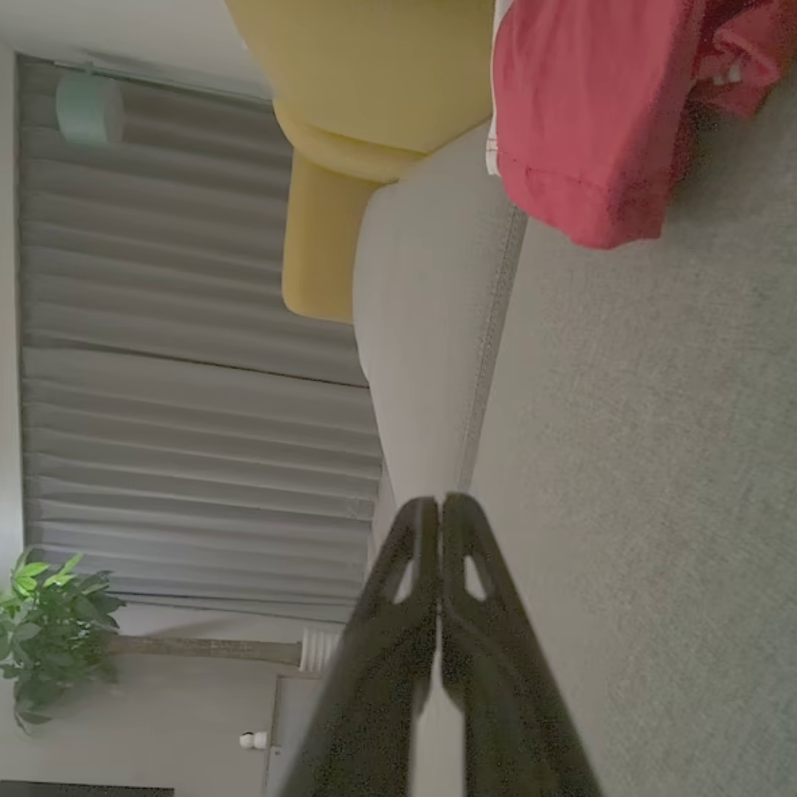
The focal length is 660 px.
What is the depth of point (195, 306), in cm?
377.9
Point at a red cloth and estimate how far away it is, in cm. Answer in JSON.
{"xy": [656, 8], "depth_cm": 17.8}
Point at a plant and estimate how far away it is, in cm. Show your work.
Position in the image: (46, 634)
Endpoints: (41, 723), (54, 571)
Apparent span = √((54 - 41)² + (723 - 571)²) = 153 px
Physical span ≈ 77.3 cm
Distance = focal length · physical span / apparent span = 660 · 77.3 / 153 = 333.5 cm
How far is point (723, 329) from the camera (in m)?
0.19
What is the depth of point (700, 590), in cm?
19.0
